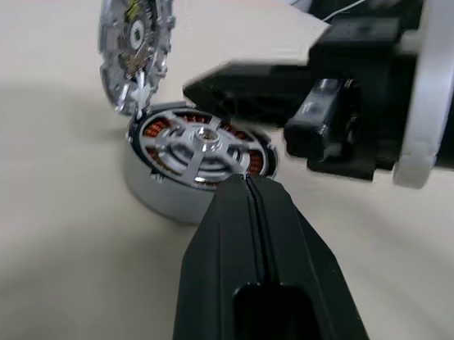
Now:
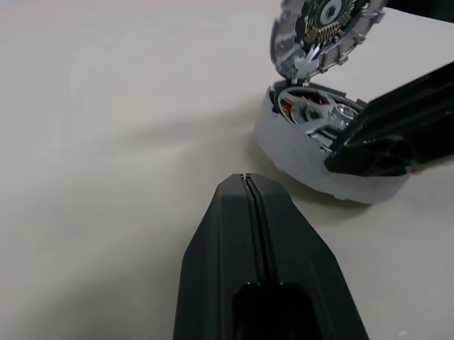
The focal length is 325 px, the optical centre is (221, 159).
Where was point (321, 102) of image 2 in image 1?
moved
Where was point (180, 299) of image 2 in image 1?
on the gripper
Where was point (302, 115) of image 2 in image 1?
moved
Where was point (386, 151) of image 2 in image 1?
moved
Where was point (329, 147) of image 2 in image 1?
moved
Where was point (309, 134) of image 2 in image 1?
moved
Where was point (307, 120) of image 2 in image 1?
moved
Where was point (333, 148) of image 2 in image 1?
moved
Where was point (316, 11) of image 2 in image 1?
moved
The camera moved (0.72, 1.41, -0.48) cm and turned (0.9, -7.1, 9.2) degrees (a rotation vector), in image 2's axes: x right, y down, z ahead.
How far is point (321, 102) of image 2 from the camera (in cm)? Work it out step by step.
Match in image 1: it moved, so can't triangulate
Estimated depth ≈ 19.9 cm
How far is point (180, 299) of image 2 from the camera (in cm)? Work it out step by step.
Match in image 1: it moves with the camera, so can't triangulate
Estimated depth ≈ 6.0 cm
